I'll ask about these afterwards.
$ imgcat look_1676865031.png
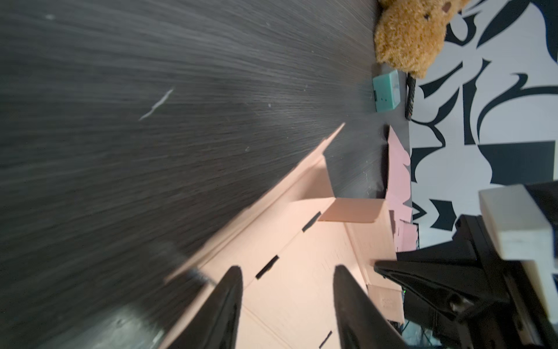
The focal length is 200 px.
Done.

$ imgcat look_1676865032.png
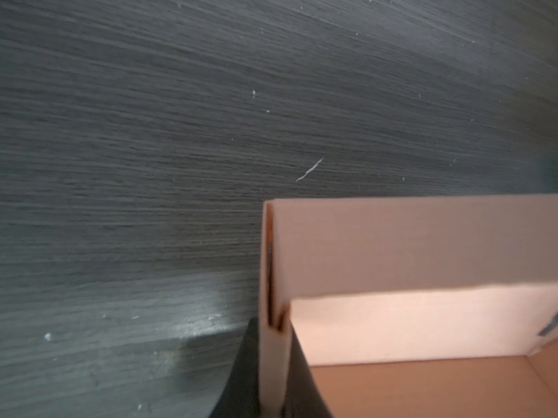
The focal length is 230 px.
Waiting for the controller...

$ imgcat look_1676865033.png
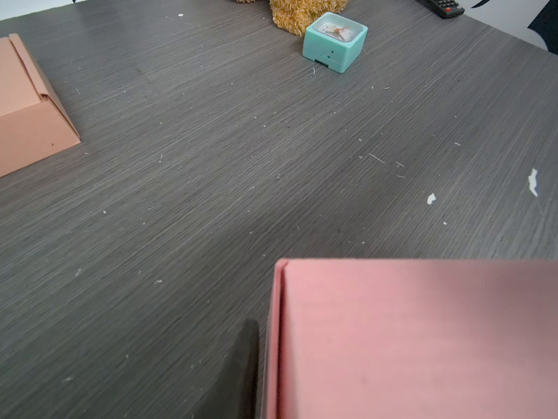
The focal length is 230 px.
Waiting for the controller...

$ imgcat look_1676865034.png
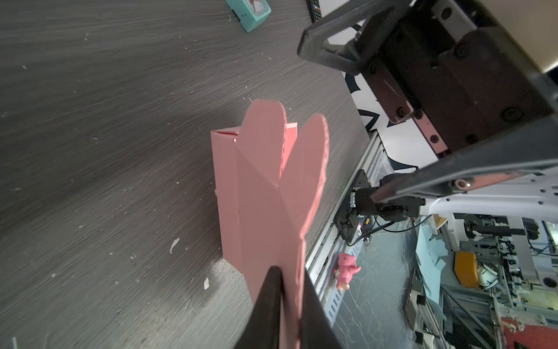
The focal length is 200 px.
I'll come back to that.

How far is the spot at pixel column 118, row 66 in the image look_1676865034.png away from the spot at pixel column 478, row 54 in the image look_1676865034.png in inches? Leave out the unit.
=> 12
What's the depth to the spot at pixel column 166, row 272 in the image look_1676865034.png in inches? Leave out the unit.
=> 8
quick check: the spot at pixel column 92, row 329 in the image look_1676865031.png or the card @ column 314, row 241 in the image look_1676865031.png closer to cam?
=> spot at pixel column 92, row 329 in the image look_1676865031.png
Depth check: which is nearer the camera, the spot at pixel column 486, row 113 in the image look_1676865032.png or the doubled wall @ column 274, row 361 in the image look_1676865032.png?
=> doubled wall @ column 274, row 361 in the image look_1676865032.png
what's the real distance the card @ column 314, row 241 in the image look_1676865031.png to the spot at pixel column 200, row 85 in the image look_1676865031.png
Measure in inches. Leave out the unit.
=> 6
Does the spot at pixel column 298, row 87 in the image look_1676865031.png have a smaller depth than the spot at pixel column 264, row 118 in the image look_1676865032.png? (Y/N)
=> N
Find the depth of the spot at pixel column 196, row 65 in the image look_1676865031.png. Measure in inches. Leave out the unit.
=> 5
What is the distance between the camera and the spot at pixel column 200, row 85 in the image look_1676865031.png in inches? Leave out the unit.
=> 5
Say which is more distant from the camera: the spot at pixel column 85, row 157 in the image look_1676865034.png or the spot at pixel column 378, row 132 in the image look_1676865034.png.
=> spot at pixel column 378, row 132 in the image look_1676865034.png
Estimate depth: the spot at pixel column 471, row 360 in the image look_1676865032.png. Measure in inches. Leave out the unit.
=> 6
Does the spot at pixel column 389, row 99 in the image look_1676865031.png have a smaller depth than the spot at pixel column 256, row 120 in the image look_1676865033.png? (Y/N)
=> N
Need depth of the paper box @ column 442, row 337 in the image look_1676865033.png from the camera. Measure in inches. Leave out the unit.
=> 2
